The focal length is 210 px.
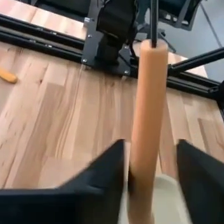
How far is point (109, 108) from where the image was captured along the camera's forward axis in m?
0.479

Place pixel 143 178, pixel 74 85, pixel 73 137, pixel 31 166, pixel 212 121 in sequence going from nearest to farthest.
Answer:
pixel 143 178, pixel 31 166, pixel 73 137, pixel 74 85, pixel 212 121

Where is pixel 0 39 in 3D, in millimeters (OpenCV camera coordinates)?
(-252, -166, 503)

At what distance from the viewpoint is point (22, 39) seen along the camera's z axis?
50.9 cm

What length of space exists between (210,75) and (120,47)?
1.668 m

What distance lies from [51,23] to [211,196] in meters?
0.624

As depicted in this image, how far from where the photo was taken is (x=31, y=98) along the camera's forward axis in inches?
17.22

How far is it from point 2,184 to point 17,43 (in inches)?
12.87

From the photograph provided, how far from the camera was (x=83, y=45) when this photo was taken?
0.555m

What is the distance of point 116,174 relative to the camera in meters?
0.072

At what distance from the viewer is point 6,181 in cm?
33.6

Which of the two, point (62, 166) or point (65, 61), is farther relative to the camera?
point (65, 61)

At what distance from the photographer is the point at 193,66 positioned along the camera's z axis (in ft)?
1.718

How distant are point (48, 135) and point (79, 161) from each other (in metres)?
0.076

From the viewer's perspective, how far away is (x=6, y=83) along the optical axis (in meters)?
0.441

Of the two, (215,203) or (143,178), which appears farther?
(143,178)

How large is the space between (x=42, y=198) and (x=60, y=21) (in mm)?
648

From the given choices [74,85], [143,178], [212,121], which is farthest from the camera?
[212,121]

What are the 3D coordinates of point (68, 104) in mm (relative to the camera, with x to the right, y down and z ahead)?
(-90, -15, 454)

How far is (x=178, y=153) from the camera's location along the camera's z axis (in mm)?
93

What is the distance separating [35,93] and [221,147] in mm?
462

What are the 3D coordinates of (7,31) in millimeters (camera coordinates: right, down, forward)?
(-241, -187, 511)

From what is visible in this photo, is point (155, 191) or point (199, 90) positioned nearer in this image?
point (155, 191)
